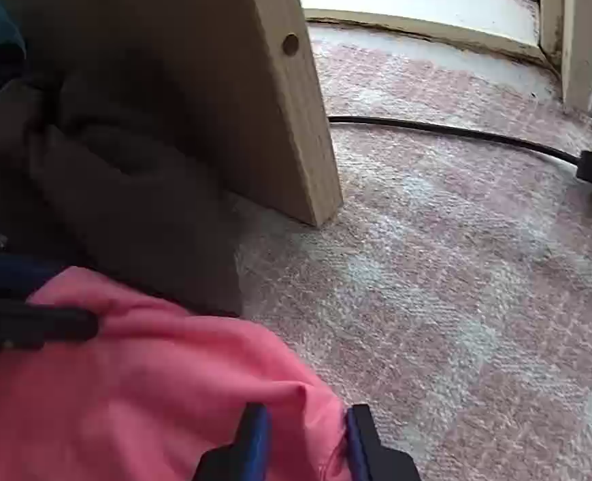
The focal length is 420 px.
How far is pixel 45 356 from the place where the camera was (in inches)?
6.20

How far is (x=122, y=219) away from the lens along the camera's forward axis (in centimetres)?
15.0

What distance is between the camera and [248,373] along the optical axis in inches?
5.05

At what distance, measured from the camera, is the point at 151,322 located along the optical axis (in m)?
0.145

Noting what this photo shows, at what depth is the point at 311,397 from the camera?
4.43 inches

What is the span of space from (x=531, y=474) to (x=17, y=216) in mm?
228

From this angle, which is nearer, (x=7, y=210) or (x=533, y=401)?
(x=533, y=401)

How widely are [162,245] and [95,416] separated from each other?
0.072m

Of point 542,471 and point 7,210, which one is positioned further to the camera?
point 7,210

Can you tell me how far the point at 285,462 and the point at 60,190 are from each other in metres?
0.132

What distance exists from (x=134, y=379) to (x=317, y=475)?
0.076 m

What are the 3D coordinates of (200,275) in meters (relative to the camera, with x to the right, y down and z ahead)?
(-0.036, 0.012, 0.154)

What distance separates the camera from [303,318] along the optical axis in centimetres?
15.7

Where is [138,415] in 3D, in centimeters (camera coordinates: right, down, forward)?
(-5.8, 6.1, 13.4)

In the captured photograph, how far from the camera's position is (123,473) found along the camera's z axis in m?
0.122

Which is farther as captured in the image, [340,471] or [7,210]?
[7,210]

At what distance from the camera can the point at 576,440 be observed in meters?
0.104

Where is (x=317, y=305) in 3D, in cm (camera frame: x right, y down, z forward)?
(0.8, 2.5, 15.8)

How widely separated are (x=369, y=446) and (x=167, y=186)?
0.114m

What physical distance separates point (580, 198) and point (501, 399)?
0.291 feet

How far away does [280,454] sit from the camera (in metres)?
0.112
